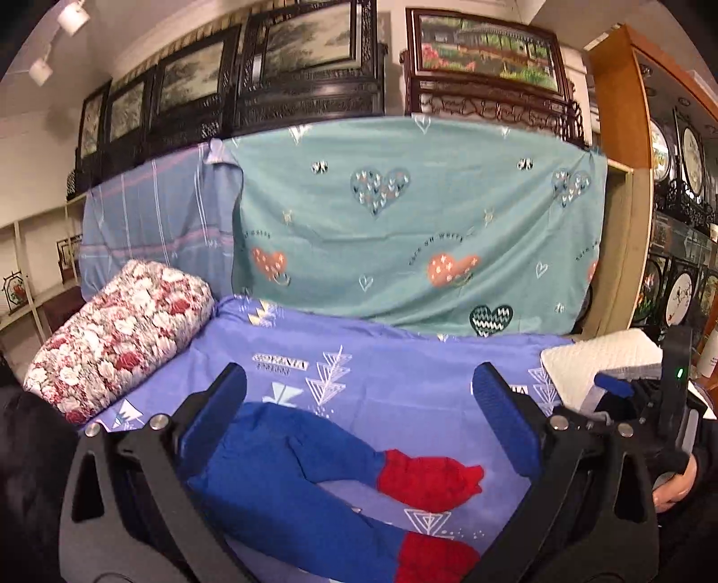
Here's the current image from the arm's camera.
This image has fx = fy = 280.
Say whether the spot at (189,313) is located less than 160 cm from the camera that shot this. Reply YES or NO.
YES
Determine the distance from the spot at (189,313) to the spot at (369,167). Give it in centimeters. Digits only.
74.4
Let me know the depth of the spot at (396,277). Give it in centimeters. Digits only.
83.1
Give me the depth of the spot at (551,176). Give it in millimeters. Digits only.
626
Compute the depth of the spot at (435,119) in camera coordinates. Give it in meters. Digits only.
0.650
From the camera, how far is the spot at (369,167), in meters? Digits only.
0.737
